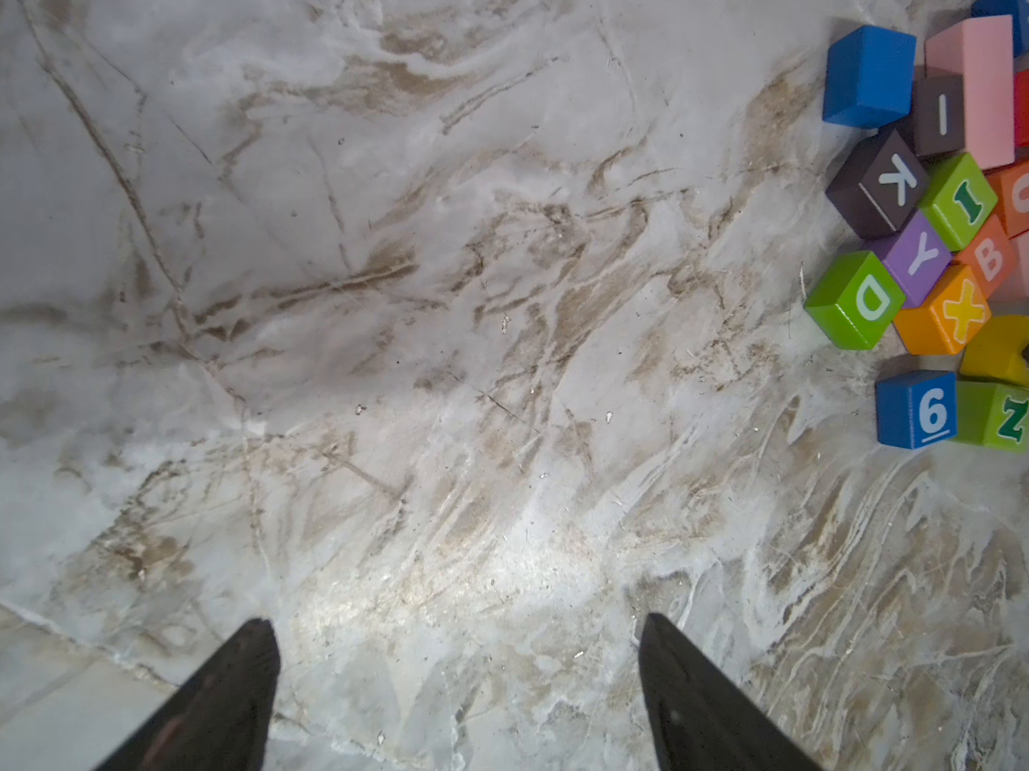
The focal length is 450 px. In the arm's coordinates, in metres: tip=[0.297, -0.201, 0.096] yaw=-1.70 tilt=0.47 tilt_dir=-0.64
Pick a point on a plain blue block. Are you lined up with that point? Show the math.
Plain blue block: pixel (872, 58)
Going straight down, the gripper lands at: (408, 509)
Error right in the image ≈ 0.187 m
Error up in the image ≈ 0.168 m
Image right, in the arm's axes = (cos(yaw), sin(yaw)) = (cos(-1.70), sin(-1.70)) = (-0.129, -0.992)
Image up, in the arm's axes = (-sin(yaw), cos(yaw)) = (0.992, -0.129)
Move = error right · image right + error up · image up = 0.187 · (-0.129, -0.992) + 0.168 · (0.992, -0.129) = (0.143, -0.207) m
Target = tip + move = (0.297, -0.201) + (0.143, -0.207) = (0.440, -0.408) m
Length of the move = √(0.143² + (-0.207)²) = 0.252 m
Lined up (within 0.02 m)? 0.252 ≥ 0.02, so no
